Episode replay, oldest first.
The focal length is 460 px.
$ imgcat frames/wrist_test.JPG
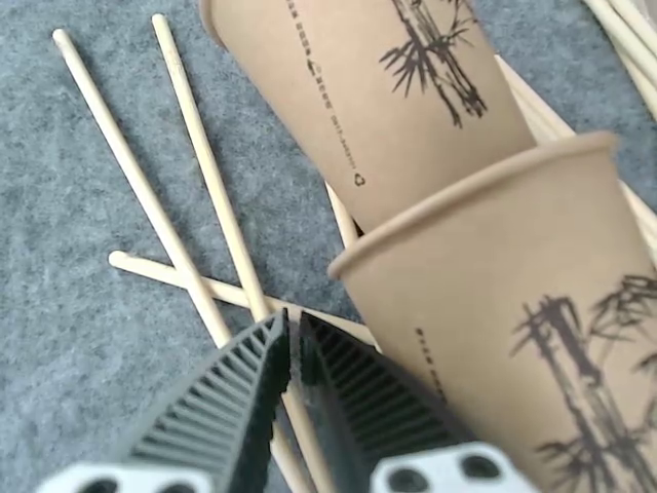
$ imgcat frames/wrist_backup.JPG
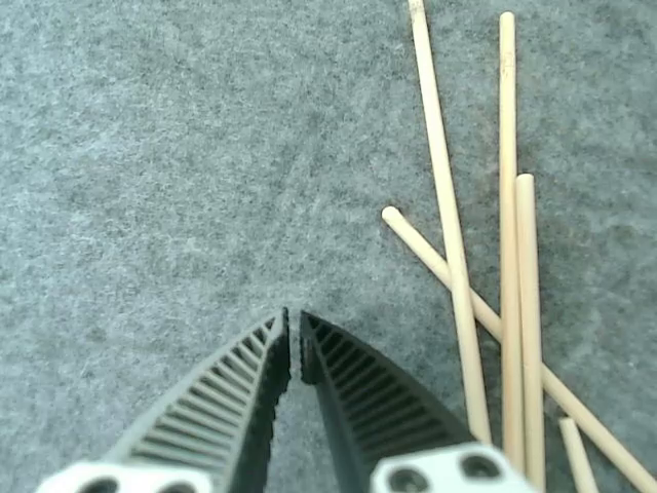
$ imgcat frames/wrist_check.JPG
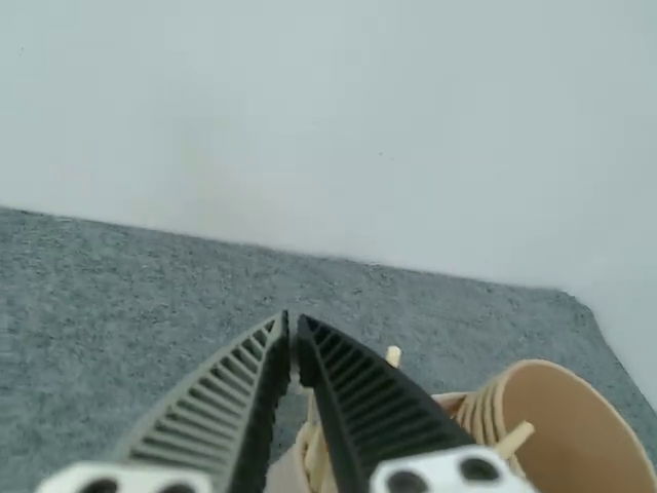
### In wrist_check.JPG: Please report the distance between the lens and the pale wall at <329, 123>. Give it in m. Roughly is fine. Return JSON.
{"value_m": 0.35}

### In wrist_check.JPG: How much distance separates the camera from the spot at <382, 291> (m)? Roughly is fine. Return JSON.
{"value_m": 0.46}

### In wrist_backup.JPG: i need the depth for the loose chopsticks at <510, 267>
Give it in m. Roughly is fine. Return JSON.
{"value_m": 0.15}

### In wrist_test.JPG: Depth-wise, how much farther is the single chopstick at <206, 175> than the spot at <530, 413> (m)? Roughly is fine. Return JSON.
{"value_m": 0.07}

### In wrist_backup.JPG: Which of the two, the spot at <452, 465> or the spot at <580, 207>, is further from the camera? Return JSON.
{"value": "spot at <580, 207>"}

